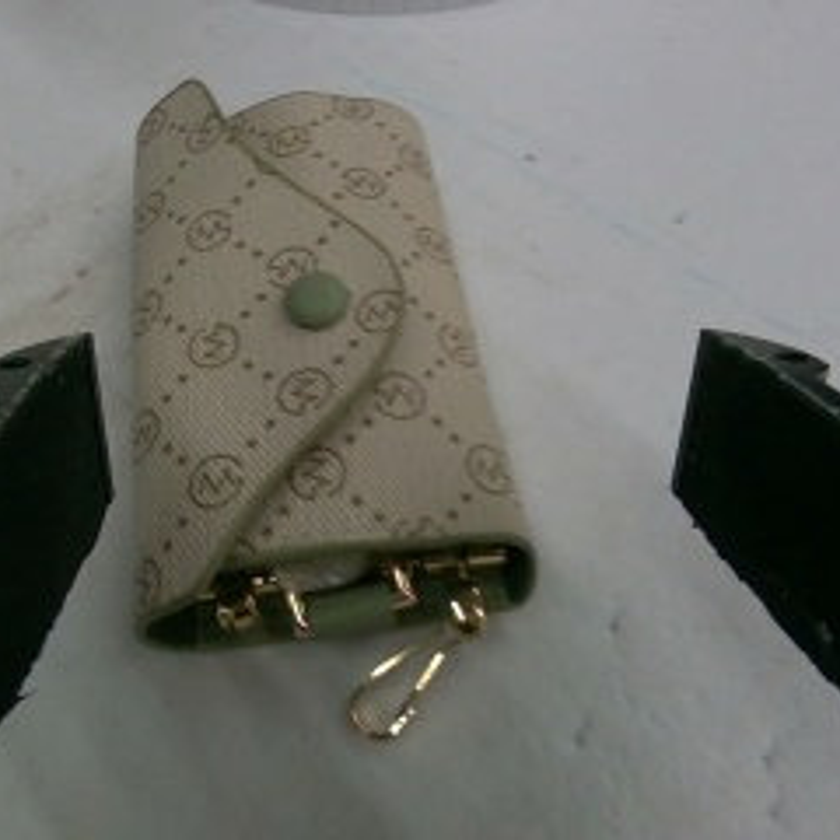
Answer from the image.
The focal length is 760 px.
- Could you tell me the width of the patterned pouch at column 330, row 516 in inches? Just the number.
= 2.2
- Estimate the camera's range to the patterned pouch at column 330, row 516. Report lengths in inches. Just the number.
= 4.2
